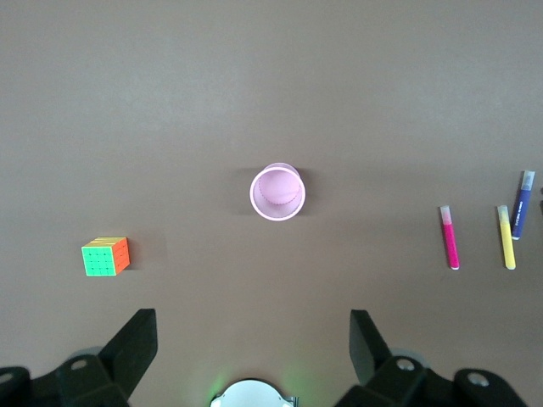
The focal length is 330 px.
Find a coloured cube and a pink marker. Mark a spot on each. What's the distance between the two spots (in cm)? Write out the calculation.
Coloured cube: at (106, 258), depth ≈ 61.7 cm
Pink marker: at (445, 211), depth ≈ 62.1 cm
Offset across the image ≈ 64.8 cm
Depth offset = 62.1 - 61.7 = 0.4 cm
Straight-line distance = √(offset across the image² + depth offset²) = √(64.8² + 0.4²) = 64.8 cm
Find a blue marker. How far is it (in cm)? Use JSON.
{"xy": [521, 208], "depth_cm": 60.8}
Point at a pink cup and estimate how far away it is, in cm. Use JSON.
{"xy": [277, 190], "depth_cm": 62.1}
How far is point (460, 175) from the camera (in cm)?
60.9
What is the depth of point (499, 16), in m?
0.545
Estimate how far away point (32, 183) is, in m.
0.651
